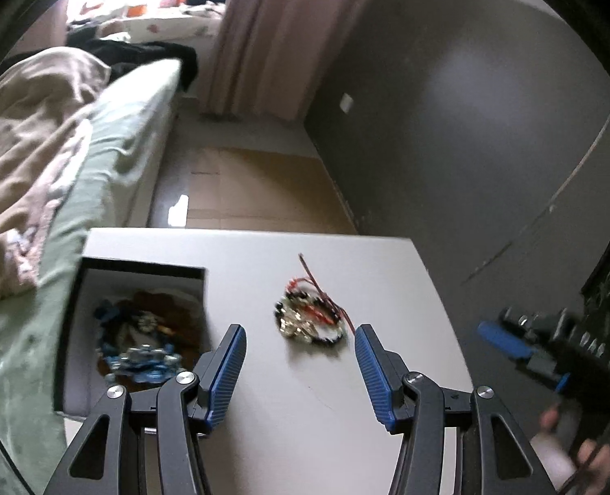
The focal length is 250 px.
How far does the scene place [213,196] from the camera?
2.957 ft

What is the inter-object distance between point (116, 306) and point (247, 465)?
15.9cm

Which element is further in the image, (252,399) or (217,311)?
(217,311)

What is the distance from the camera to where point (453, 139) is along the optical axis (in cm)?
60.7

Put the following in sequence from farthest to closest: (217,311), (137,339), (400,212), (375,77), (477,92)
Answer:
(375,77), (400,212), (477,92), (217,311), (137,339)

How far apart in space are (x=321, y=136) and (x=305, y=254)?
1243mm

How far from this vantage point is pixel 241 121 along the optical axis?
134.2 cm

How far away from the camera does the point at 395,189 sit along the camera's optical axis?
84.6 centimetres

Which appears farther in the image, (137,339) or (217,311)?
(217,311)

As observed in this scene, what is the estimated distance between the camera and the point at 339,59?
44.41 inches

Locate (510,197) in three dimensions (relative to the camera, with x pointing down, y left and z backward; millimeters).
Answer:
(-135, -512, -461)

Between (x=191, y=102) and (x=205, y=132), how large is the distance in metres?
0.30

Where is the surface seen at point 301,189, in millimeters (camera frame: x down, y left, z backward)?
(-259, 14, -1103)

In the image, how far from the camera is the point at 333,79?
1.19 meters

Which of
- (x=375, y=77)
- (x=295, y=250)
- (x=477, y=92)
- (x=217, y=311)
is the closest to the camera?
(x=217, y=311)

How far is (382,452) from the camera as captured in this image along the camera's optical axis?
0.544 feet

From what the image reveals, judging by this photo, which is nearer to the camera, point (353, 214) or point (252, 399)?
point (252, 399)

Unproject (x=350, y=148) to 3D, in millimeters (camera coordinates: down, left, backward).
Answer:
(-461, -211, -1088)

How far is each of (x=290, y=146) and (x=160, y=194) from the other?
0.77m

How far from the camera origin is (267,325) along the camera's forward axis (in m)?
0.21

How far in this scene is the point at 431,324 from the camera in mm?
280

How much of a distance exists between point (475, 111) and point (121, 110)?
35.25 inches

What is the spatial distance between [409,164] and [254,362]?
2.669 feet
